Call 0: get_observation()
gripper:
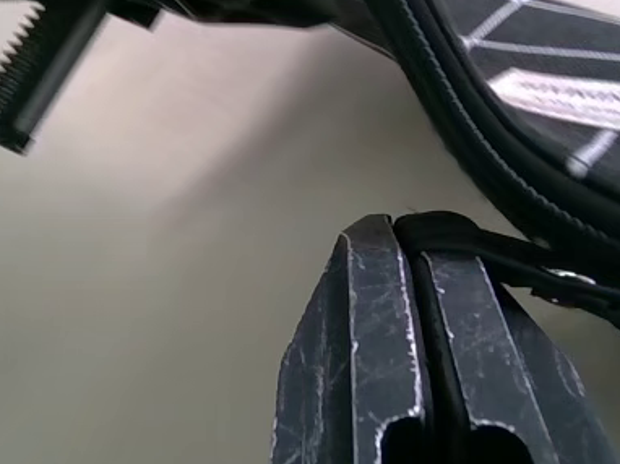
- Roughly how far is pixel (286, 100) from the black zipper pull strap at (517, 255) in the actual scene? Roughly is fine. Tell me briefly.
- Close to 0.11 metres.
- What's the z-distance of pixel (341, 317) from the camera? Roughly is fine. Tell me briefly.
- Approximately 0.07 metres.
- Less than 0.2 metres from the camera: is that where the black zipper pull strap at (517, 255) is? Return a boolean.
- true
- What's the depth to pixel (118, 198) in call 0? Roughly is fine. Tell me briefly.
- The depth is 0.18 metres.
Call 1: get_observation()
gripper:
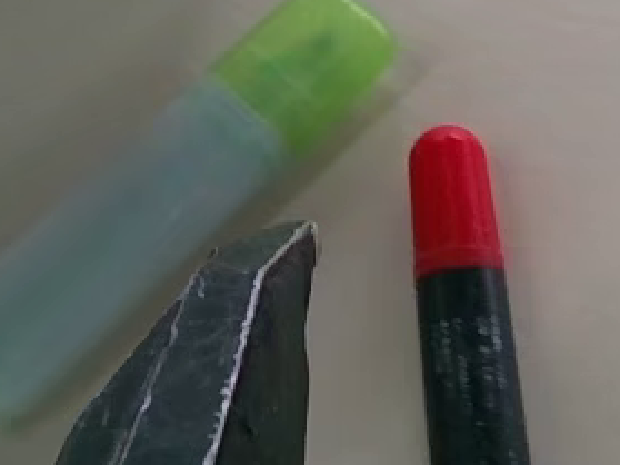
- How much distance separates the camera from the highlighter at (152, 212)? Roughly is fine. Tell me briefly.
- Close to 0.17 metres.
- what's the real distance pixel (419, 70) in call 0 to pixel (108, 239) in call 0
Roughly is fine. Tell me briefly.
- roughly 0.11 metres
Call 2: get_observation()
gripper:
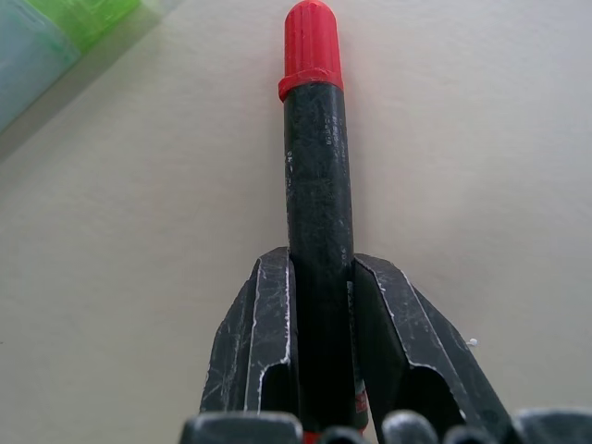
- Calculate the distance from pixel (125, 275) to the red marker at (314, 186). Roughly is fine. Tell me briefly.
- About 0.07 metres apart.
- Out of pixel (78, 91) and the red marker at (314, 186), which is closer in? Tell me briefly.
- It's the red marker at (314, 186).
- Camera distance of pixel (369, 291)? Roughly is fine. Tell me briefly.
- I'd estimate 0.08 metres.
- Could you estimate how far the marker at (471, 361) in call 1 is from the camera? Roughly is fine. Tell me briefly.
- I'd estimate 0.15 metres.
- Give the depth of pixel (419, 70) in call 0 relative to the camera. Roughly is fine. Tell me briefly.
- Around 0.09 metres.
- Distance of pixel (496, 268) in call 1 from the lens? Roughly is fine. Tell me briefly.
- Depth: 0.16 metres.
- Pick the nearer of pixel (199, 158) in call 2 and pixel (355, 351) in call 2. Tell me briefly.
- Pixel (355, 351) in call 2 is closest.
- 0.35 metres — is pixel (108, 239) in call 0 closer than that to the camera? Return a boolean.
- true
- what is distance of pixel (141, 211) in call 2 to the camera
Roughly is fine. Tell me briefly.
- Maybe 0.12 metres.
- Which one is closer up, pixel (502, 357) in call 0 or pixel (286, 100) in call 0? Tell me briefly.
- Pixel (502, 357) in call 0.
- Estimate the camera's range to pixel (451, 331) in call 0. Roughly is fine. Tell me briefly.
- It's about 0.07 metres away.
